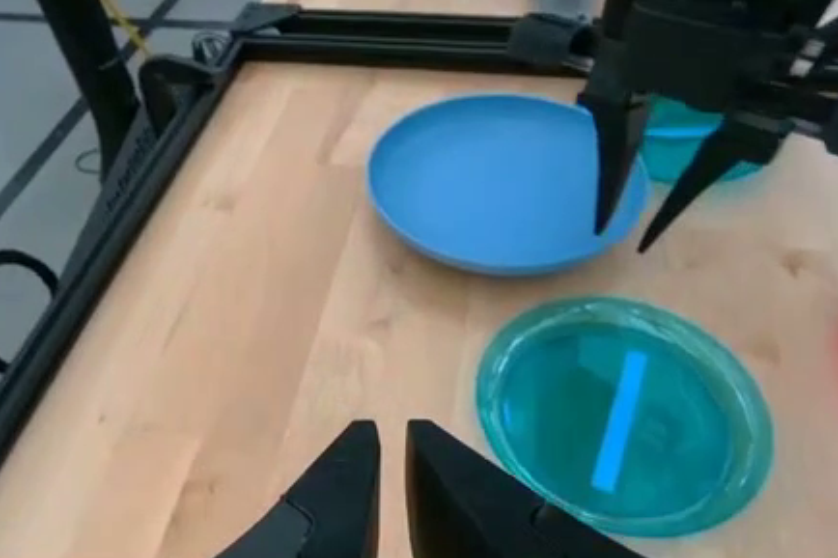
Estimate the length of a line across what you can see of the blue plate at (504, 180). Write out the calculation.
Physical size ≈ 20.0 cm
Edges: (367, 185), (649, 185)
Apparent size = 649 - 367 = 282 px
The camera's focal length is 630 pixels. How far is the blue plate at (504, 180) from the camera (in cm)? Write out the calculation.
Distance = focal length · physical size / apparent size = 630 · 20.0 / 282 = 44.7 cm
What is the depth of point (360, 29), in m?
0.631
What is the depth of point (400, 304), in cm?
42.1
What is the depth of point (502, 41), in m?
0.597
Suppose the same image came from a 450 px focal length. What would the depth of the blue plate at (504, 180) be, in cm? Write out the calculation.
Distance = focal length · physical size / apparent size = 450 · 20.0 / 282 = 31.9 cm
